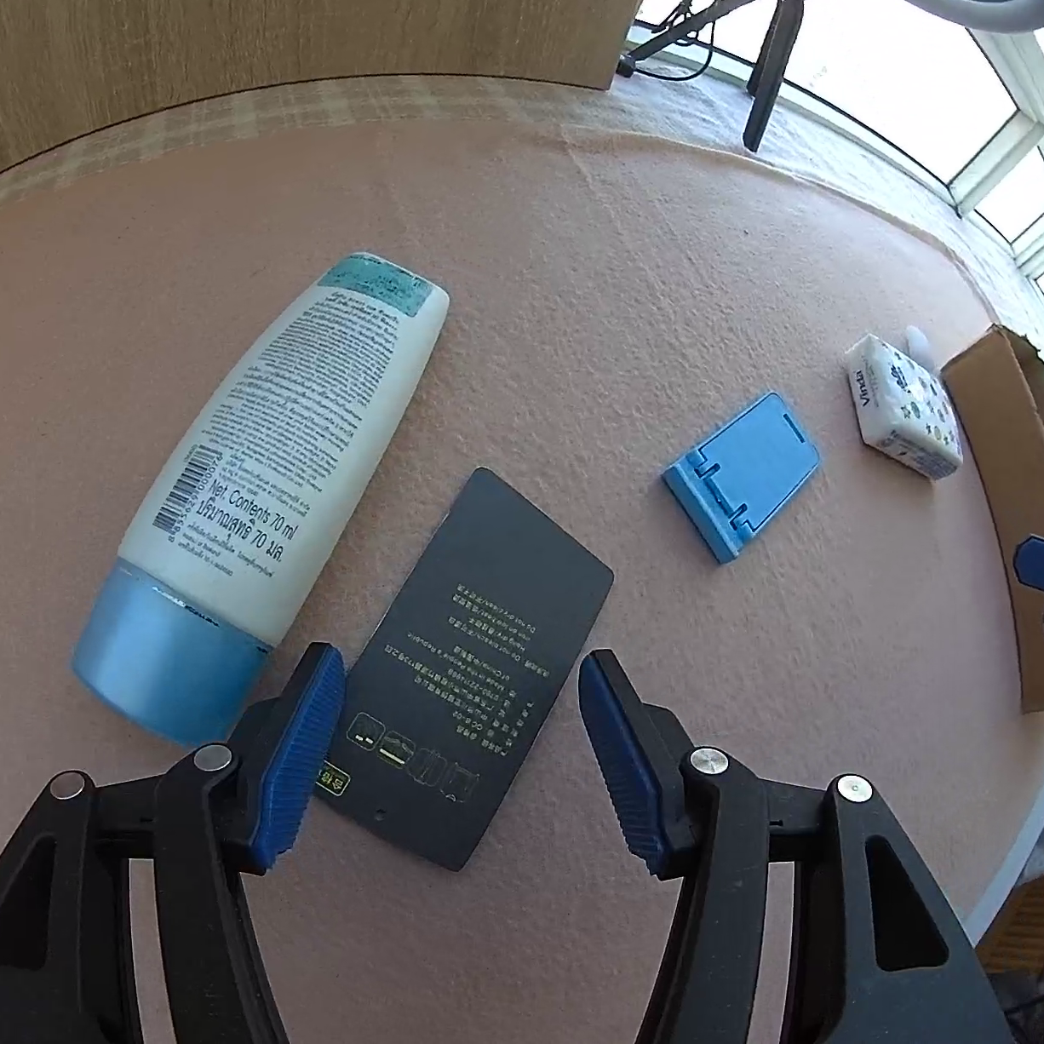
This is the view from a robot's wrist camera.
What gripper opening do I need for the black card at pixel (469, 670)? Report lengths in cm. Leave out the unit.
5.0
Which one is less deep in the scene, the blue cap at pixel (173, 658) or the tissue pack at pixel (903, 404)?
blue cap
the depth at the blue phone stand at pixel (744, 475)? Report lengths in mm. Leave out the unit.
161
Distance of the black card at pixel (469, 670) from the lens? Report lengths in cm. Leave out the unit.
12.9
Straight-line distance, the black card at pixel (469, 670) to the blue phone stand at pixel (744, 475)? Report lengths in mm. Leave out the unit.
113
